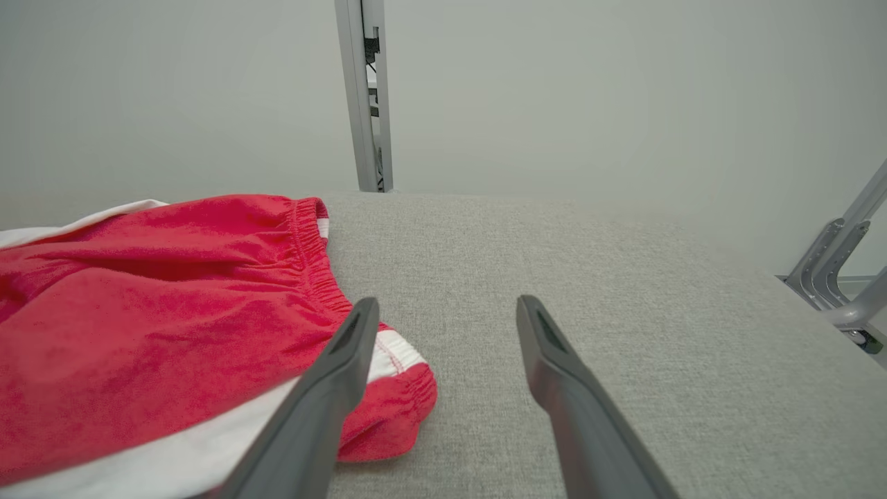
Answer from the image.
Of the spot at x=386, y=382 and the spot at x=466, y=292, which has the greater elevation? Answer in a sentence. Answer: The one that's higher is the spot at x=386, y=382.
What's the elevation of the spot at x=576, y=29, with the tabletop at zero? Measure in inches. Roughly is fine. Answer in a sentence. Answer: The spot at x=576, y=29 is 6 inches above the tabletop.
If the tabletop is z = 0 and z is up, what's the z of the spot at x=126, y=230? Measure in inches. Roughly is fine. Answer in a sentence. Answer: Measured up from the tabletop, the spot at x=126, y=230 is at 1 inch.
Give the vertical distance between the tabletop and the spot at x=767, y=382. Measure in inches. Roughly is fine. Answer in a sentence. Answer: Relative to the tabletop, the height of the spot at x=767, y=382 is 0 inches.
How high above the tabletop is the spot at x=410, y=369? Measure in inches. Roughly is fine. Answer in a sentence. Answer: Relative to the tabletop, the height of the spot at x=410, y=369 is 1 inch.
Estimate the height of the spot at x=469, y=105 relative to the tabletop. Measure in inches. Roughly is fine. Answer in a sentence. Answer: Relative to the tabletop, the height of the spot at x=469, y=105 is 1 inch.
